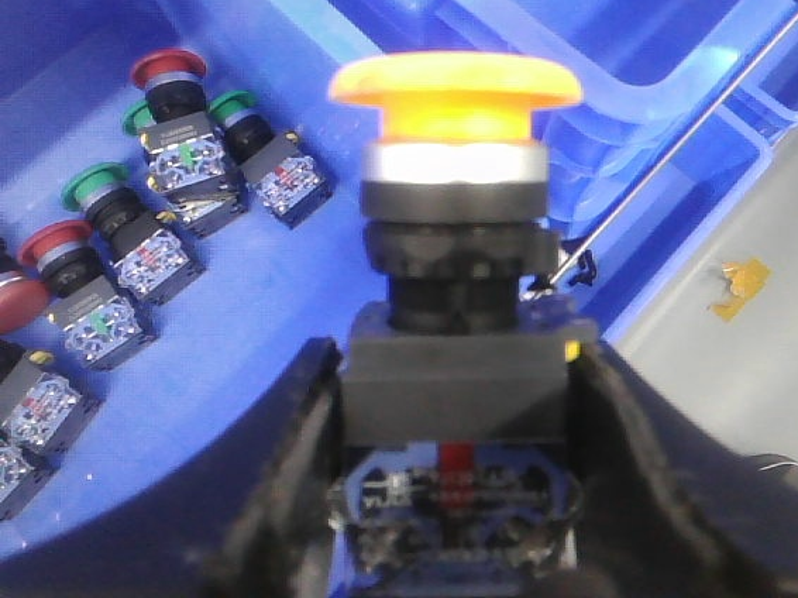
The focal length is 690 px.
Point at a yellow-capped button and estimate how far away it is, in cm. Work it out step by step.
Pixel: (453, 96)
Opposite edges: (330, 96), (581, 96)
Apparent size = 581 − 330 = 251 px
Physical size ≈ 3.7 cm
Depth = focal length × physical size / apparent size = 690 × 3.7 / 251 = 10.2 cm
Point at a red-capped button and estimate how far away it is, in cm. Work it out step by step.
Pixel: (164, 61)
Opposite edges: (131, 72), (201, 59)
Apparent size = √((201 − 131)² + (72 − 59)²) = 71 px
Physical size ≈ 3.6 cm
Depth = focal length × physical size / apparent size = 690 × 3.6 / 71 = 35.0 cm
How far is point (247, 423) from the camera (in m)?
0.087
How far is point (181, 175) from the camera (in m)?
0.349
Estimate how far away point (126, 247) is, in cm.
36.5
